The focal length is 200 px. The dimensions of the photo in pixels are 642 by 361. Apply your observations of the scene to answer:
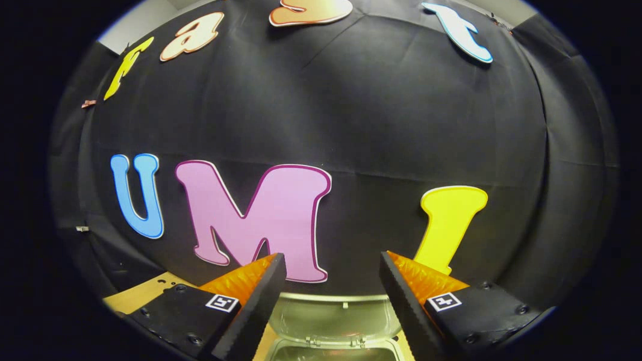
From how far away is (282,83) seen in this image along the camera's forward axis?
30.9 cm

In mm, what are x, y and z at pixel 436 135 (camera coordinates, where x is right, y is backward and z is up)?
(204, -289, 88)

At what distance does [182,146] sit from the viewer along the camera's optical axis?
0.347 meters

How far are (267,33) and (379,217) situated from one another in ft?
1.636

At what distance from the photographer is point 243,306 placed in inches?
2.73

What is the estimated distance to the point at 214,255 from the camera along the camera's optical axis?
408mm

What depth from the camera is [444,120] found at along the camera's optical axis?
0.284m

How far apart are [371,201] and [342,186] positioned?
0.058 meters

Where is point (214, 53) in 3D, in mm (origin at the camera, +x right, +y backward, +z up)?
(-257, -304, 331)

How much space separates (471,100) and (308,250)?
484mm

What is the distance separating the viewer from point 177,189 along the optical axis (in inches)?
14.55

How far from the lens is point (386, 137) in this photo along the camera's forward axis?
11.86 inches

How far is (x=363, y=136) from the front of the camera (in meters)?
0.306

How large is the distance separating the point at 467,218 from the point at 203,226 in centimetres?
57.8

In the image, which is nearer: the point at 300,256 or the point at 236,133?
the point at 236,133

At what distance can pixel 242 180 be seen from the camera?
0.344m

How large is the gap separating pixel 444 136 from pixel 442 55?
21.4cm

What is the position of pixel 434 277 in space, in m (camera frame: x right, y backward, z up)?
(0.067, -0.088, -0.067)

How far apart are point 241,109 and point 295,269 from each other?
1.279ft

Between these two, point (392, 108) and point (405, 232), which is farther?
point (405, 232)

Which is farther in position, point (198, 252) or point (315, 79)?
point (198, 252)
